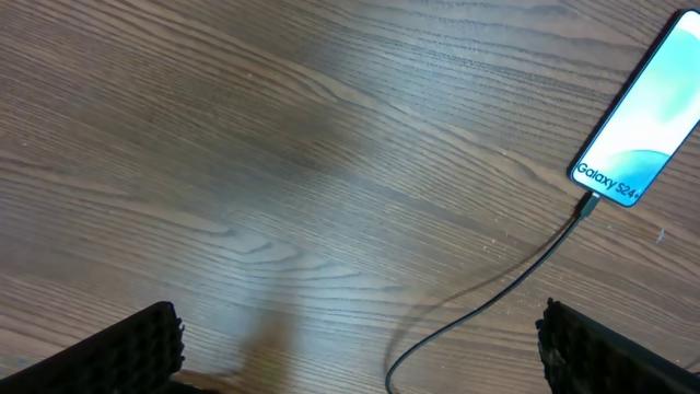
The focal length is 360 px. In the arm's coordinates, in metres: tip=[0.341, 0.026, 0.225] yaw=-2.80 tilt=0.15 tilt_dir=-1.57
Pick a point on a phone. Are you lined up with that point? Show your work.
Phone: at (645, 127)
Going straight down, the gripper lands at: (336, 154)
Offset right in the picture: about 0.272 m
Offset up in the picture: about 0.027 m
Picture right, in the arm's axes = (cos(yaw), sin(yaw)) = (cos(-2.80), sin(-2.80)) = (-0.942, -0.335)
Picture up, in the arm's axes = (-sin(yaw), cos(yaw)) = (0.335, -0.942)
Move = offset right * picture right + offset up * picture up = 0.272 * (-0.942, -0.335) + 0.027 * (0.335, -0.942) = (-0.247, -0.117) m
New position = tip + move = (0.341, 0.026) + (-0.247, -0.117) = (0.094, -0.091) m
Distance to move = sqrt((-0.247)^2 + (-0.117)^2) = 0.273 m
Lined up (within 0.02 m)? 0.273 >= 0.02, so no
